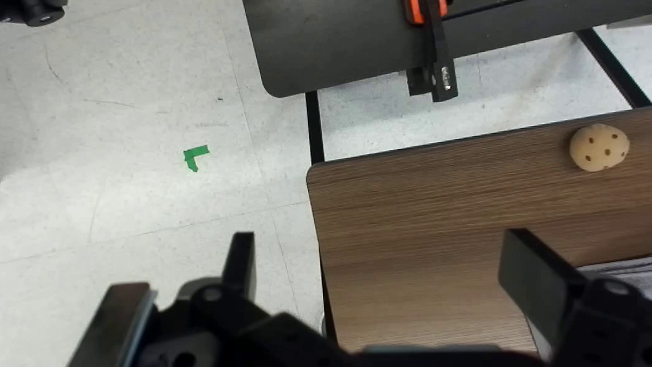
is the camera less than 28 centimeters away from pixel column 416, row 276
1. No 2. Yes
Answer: 1
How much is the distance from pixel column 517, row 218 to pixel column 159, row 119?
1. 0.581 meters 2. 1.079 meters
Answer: 2
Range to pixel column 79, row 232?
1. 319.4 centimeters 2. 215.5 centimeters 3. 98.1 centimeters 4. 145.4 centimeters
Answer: 4
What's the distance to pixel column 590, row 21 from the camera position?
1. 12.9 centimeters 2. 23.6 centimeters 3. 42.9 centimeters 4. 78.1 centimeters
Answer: 3
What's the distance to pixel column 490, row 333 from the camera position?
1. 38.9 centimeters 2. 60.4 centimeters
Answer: 2
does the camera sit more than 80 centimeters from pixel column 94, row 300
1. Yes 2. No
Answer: 1
